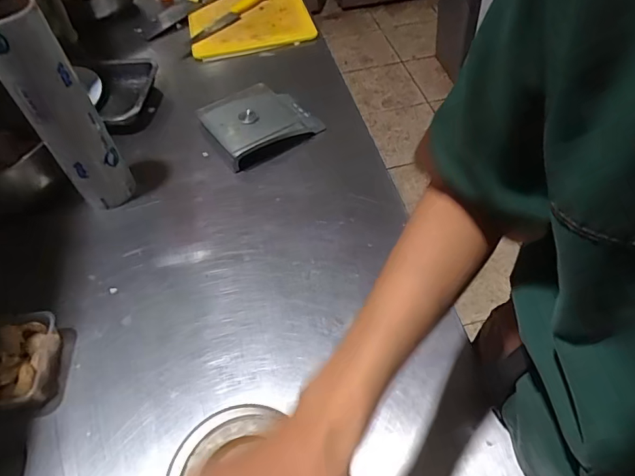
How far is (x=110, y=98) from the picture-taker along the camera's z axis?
102.5 centimetres

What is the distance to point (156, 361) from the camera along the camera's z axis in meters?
0.602

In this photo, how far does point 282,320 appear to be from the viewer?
2.035ft

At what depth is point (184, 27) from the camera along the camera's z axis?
1.141 metres

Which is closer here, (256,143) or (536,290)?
(536,290)

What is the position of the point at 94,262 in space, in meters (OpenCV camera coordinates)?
(-0.334, 0.037, 0.701)

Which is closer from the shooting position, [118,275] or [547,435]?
[547,435]

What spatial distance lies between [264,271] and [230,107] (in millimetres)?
351

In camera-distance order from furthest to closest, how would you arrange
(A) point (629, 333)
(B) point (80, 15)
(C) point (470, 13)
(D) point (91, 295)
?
1. (C) point (470, 13)
2. (B) point (80, 15)
3. (D) point (91, 295)
4. (A) point (629, 333)

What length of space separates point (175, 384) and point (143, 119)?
556mm

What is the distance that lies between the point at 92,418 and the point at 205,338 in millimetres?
157

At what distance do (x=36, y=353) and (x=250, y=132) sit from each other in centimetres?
46.2

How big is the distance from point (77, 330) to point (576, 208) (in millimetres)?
632

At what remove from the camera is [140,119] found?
905 millimetres

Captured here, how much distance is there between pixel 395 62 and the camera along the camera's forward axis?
2.615m

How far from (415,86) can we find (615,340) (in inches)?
92.59

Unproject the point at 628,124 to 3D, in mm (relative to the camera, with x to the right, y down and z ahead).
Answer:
(133, -49, 184)

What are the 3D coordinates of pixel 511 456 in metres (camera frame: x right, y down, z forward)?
(0.214, 0.240, 0.483)

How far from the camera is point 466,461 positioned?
19.24 inches

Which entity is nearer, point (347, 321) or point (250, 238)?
point (347, 321)

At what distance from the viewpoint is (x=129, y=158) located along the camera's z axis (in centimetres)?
84.7

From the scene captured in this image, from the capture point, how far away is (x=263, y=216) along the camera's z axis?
743 mm

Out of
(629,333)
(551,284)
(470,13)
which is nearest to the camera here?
(629,333)
